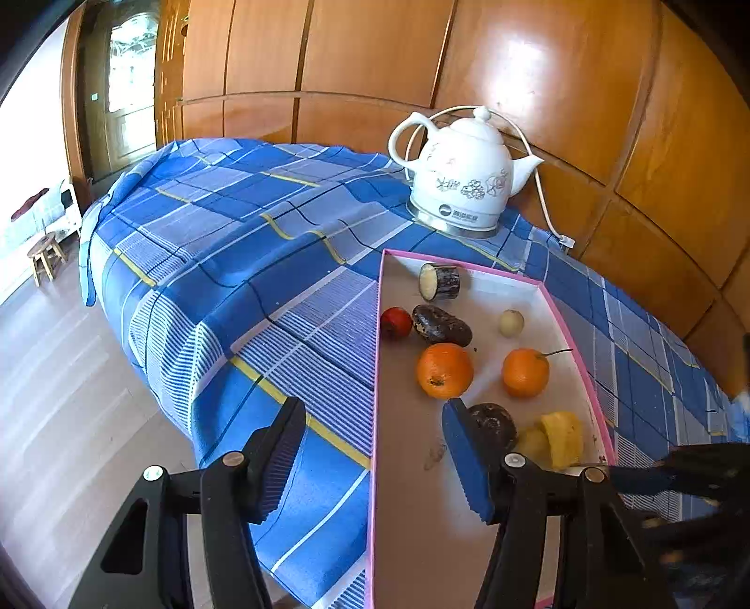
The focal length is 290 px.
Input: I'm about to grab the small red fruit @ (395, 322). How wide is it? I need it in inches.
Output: Just about 0.9 in.
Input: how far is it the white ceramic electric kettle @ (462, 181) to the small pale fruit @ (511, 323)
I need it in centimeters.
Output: That's roughly 21.5 cm.
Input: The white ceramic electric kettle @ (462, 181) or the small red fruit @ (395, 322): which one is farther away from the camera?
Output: The white ceramic electric kettle sits farther back.
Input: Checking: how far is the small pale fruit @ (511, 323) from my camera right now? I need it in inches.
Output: That's 9.7 in.
